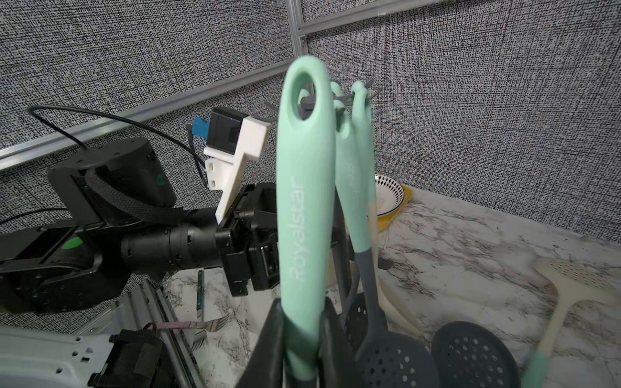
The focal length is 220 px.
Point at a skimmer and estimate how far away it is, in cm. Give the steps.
Position in the image: (304, 201)
Edges: (277, 220), (332, 220)
Span in pixels = 332 − 277 = 55 px
Actual span ≈ 1.7 cm
Depth = focal length × actual span / span in pixels = 220 × 1.7 / 55 = 6.8 cm
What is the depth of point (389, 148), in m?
0.75
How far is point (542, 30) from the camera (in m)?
0.41
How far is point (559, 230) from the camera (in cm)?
49.3
